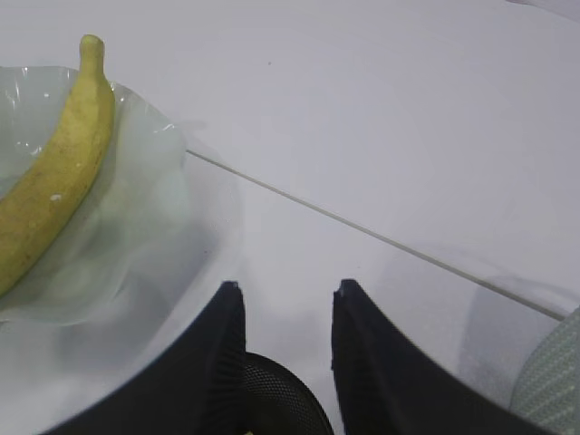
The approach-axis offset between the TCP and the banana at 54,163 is 20.0 cm.
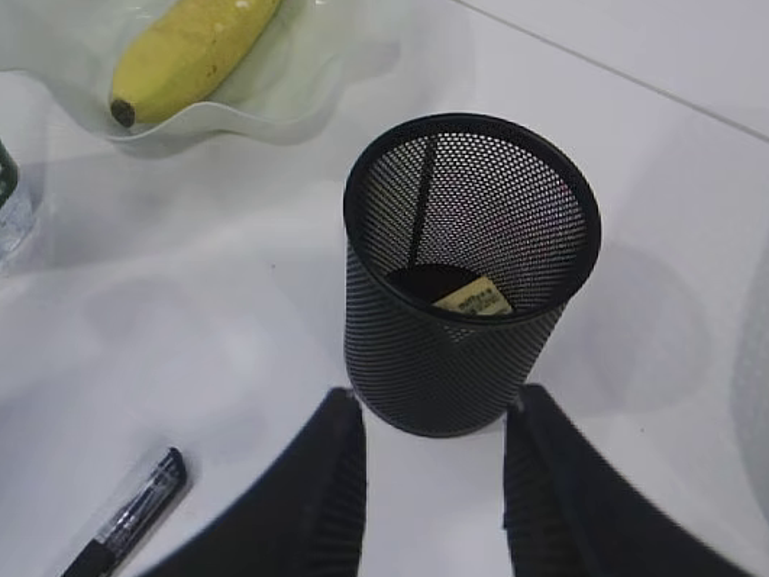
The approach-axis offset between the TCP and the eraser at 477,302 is 17.0 cm.
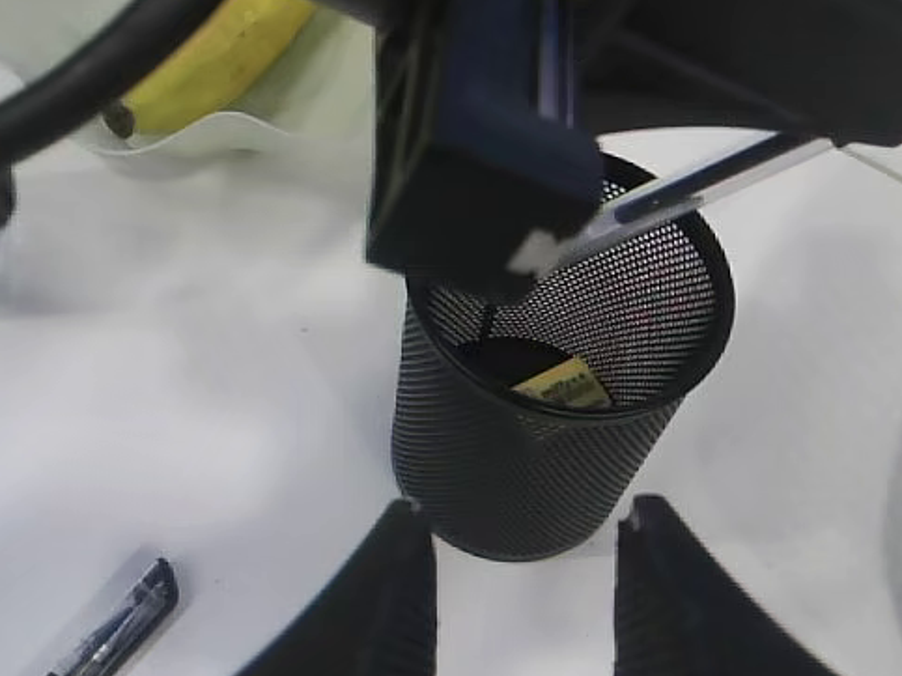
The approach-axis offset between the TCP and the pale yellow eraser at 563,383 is 17.3 cm.
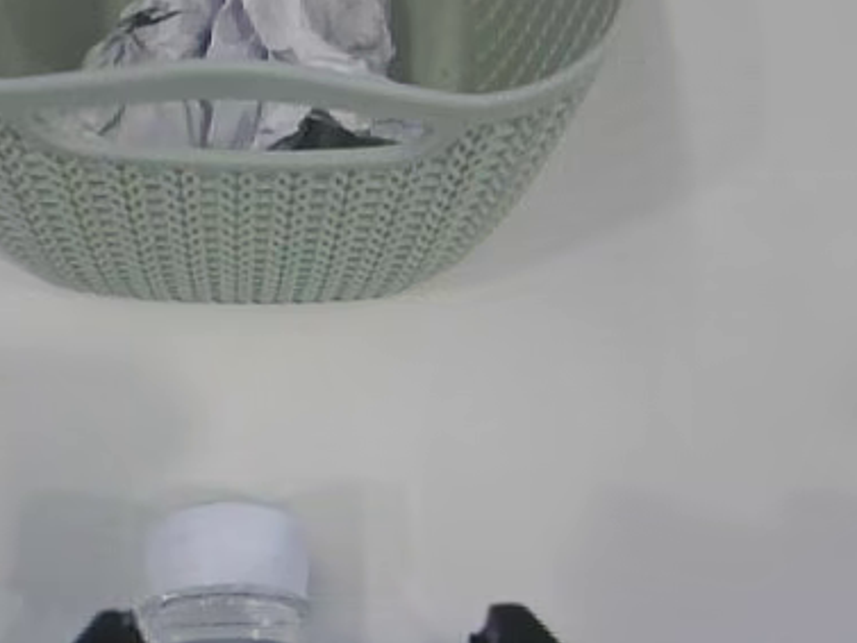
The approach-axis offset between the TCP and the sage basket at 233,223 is 12.0 cm.
